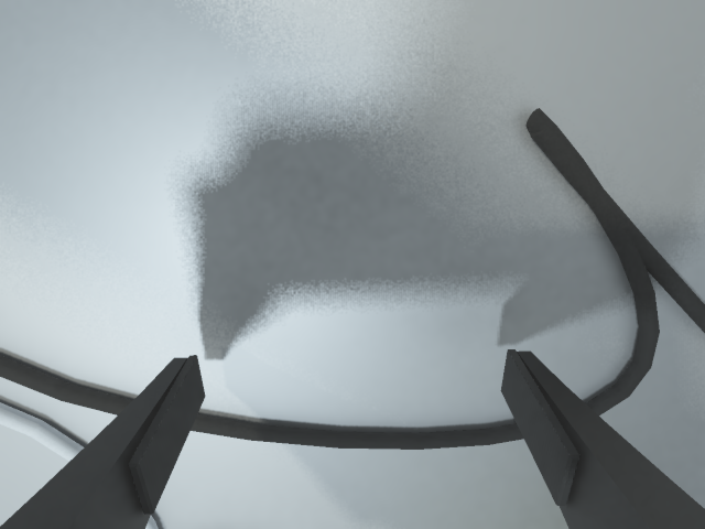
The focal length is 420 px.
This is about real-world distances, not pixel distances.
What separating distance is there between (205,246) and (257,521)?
0.109 m

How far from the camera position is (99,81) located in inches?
3.91

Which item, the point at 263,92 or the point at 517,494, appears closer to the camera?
the point at 263,92

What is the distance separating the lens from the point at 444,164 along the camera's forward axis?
0.363ft

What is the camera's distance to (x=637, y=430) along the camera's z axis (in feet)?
0.490

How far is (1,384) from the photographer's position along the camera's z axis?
129 millimetres

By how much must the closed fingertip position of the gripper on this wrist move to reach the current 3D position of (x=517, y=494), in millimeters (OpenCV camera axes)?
(61, 56, 41)

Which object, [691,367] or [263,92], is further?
[691,367]

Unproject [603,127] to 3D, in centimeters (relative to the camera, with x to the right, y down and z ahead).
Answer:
(6.4, -3.5, 10.9)

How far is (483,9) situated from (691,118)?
0.204 feet

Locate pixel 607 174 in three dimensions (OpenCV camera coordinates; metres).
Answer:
(0.068, -0.024, 0.114)

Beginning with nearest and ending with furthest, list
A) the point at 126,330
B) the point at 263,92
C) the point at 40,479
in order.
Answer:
1. the point at 263,92
2. the point at 126,330
3. the point at 40,479

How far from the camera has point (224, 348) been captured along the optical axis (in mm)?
129

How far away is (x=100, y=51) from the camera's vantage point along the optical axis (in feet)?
0.318

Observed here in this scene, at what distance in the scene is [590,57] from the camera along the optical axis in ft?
0.336

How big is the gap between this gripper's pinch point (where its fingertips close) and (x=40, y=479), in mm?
118

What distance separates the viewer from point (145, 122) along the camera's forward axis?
0.339 ft

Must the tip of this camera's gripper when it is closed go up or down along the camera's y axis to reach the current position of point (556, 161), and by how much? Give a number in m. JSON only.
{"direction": "up", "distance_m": 0.056}

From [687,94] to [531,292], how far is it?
0.207ft

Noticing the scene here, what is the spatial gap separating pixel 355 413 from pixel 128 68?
0.382 feet

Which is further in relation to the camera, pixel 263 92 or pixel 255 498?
pixel 255 498

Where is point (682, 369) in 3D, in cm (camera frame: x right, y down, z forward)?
(10.9, 3.5, 14.0)

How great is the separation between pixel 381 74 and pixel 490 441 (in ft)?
0.388

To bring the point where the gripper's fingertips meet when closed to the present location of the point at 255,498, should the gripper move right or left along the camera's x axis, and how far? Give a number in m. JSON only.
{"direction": "left", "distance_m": 0.035}

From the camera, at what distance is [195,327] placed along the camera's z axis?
12.5 cm

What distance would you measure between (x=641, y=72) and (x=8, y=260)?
17.1 cm

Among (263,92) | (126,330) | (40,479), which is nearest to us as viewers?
(263,92)
